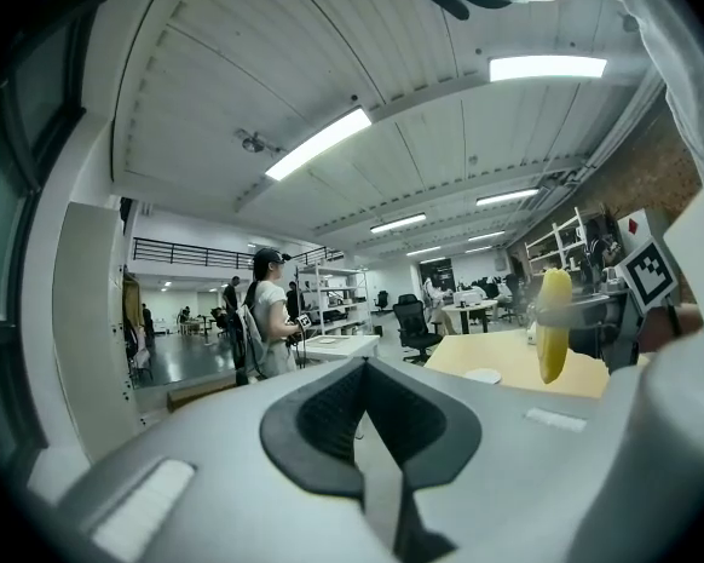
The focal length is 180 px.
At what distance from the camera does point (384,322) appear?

approx. 6.4 meters

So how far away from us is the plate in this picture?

approx. 0.6 meters

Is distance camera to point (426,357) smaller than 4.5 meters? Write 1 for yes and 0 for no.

1

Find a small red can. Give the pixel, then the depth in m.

no small red can visible

